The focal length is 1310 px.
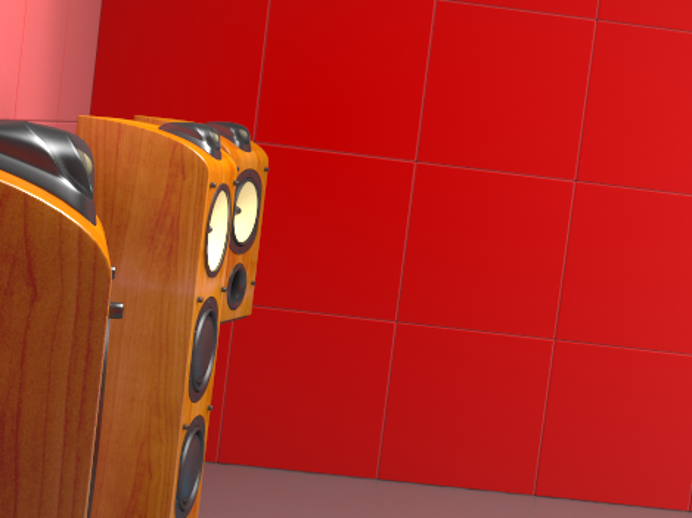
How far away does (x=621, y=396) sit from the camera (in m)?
4.10

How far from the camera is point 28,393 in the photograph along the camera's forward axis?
2.36 feet

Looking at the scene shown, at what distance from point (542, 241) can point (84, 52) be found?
1.49 m

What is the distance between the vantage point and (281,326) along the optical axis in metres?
4.05

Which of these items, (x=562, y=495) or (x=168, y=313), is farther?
(x=562, y=495)

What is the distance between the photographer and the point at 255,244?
2.86 meters

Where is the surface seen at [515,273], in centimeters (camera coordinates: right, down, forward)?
(53, 5, 406)

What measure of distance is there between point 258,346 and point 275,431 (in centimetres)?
27

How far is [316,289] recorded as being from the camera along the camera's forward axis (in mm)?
4041

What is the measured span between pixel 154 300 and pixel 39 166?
1404 millimetres

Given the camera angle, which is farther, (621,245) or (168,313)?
(621,245)

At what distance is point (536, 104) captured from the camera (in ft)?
13.1

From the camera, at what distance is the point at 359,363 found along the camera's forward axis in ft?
13.3

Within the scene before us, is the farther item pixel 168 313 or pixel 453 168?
pixel 453 168

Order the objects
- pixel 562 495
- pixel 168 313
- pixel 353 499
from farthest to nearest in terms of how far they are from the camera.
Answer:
1. pixel 562 495
2. pixel 353 499
3. pixel 168 313

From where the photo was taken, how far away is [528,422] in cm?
410

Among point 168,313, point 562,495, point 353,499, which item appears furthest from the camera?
point 562,495

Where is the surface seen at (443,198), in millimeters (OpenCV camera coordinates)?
(301, -187, 4023)

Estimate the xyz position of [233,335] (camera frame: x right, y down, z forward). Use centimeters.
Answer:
(-34, 24, 405)

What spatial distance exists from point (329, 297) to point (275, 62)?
29.0 inches

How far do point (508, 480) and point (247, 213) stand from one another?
169cm

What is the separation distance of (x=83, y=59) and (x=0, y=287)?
10.3ft

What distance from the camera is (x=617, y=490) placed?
163 inches
